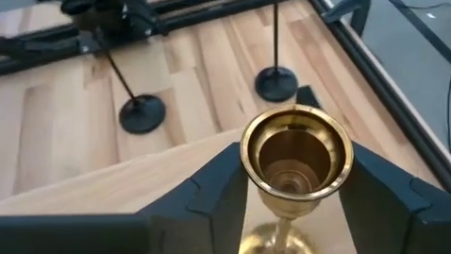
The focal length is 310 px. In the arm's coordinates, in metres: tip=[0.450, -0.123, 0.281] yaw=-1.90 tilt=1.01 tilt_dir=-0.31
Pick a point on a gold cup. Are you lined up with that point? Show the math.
Gold cup: at (296, 143)
Going straight down, the gripper lands at: (296, 150)
Gap right in the picture ≈ 0.000 m
Gap up in the picture ≈ -0.001 m
Picture right, in the arm's axes = (cos(yaw), sin(yaw)) = (cos(-1.90), sin(-1.90)) = (-0.323, -0.946)
Picture up, in the arm's axes = (-sin(yaw), cos(yaw)) = (0.946, -0.323)
Move = gap right · picture right + gap up · picture up = 0.000 · (-0.323, -0.946) + (-0.001) · (0.946, -0.323) = (-0.001, 0.000) m
Goal = tip + move = (0.450, -0.123) + (-0.001, 0.000) = (0.449, -0.123) m
Length of the move = √((-0.001)² + 0.000²) = 0.001 m
Lined up (within 0.02 m)? 0.001 < 0.02, so yes
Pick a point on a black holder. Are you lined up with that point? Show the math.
Black holder: at (275, 78)
Going straight down, the gripper lands at: (296, 150)
Gap right in the picture ≈ -0.006 m
Gap up in the picture ≈ 0.274 m
Picture right, in the arm's axes = (cos(yaw), sin(yaw)) = (cos(-1.90), sin(-1.90)) = (-0.323, -0.946)
Picture up, in the arm's axes = (-sin(yaw), cos(yaw)) = (0.946, -0.323)
Move = gap right · picture right + gap up · picture up = -0.006 · (-0.323, -0.946) + 0.274 · (0.946, -0.323) = (0.261, -0.083) m
Goal = tip + move = (0.450, -0.123) + (0.261, -0.083) = (0.711, -0.206) m
Length of the move = √(0.261² + (-0.083)²) = 0.274 m
Lined up (within 0.02 m)? 0.274 ≥ 0.02, so no
